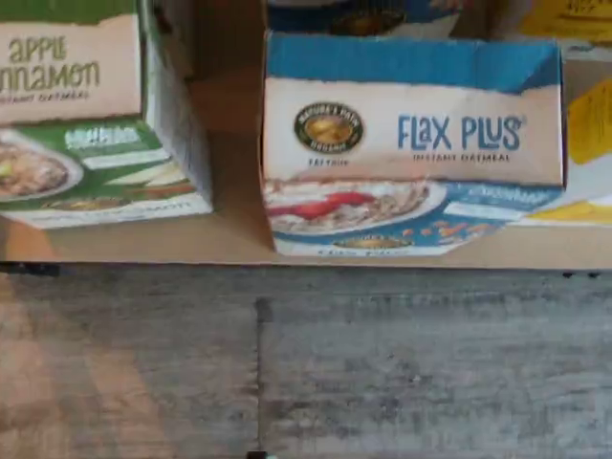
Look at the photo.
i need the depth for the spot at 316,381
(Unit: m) Somewhere near 0.497 m.
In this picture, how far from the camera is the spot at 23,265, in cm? Estimated at 44.0 cm.
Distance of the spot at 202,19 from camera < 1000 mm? Yes
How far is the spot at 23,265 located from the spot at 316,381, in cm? Straight line: 25.2 cm.
